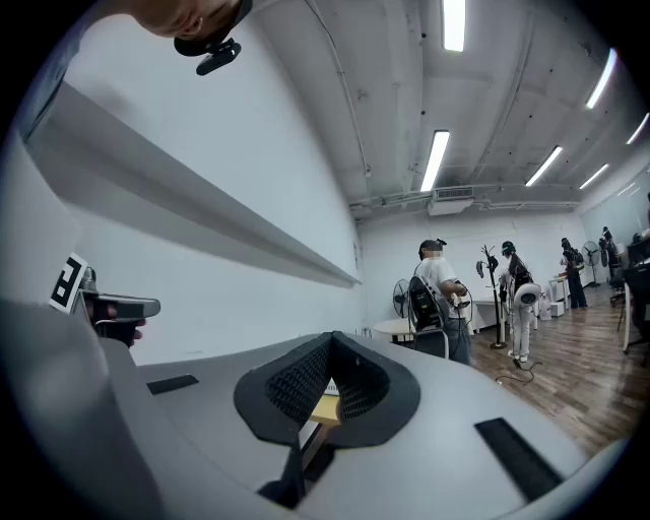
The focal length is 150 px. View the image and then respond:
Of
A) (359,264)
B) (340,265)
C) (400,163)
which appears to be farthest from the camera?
(359,264)

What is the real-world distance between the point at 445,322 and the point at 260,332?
1.183m

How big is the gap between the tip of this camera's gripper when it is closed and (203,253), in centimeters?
55.2

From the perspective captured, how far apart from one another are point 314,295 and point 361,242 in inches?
103.54

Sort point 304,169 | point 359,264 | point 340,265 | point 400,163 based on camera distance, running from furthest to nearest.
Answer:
point 359,264 → point 400,163 → point 340,265 → point 304,169

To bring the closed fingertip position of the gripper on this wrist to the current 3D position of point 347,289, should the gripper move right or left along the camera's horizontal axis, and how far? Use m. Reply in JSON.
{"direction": "right", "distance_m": 0.310}

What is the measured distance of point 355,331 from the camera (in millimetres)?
2577

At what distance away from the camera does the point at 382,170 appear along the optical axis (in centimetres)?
231.8

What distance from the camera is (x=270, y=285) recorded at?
0.775 meters

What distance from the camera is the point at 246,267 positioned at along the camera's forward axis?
63.3 cm

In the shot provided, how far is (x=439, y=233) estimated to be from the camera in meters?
3.015

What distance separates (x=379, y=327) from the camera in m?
1.829

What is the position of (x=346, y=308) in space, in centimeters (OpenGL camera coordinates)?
(26.9, -74.6, -219.6)

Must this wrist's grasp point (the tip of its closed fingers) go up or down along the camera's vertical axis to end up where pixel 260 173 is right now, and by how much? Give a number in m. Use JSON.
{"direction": "up", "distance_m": 0.404}

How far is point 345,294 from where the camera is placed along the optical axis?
2243 millimetres

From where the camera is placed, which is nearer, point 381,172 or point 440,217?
point 381,172

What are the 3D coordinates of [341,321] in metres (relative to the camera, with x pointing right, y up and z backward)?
(0.169, -0.819, -1.886)

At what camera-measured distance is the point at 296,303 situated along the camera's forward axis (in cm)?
98.8

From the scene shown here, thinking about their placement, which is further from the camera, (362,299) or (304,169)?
(362,299)

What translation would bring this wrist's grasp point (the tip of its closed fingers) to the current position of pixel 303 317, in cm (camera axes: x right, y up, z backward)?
(-17.5, -37.3, -94.1)

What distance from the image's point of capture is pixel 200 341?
384 mm

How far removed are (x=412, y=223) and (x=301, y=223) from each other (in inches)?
128.57

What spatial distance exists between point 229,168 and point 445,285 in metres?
1.422

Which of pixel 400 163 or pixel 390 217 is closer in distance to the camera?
pixel 400 163

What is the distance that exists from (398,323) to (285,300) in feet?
5.746

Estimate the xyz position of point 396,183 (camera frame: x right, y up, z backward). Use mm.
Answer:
(1278, 1404, -2591)

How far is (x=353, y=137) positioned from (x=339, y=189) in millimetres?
773
